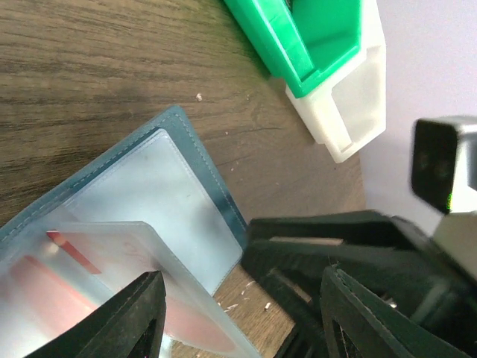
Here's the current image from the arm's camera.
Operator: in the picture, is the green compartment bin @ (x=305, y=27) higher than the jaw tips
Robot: yes
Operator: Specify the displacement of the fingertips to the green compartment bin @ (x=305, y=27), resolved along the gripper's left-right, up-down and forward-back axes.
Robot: right 6.4 centimeters / up 8.9 centimeters / forward 26.0 centimeters
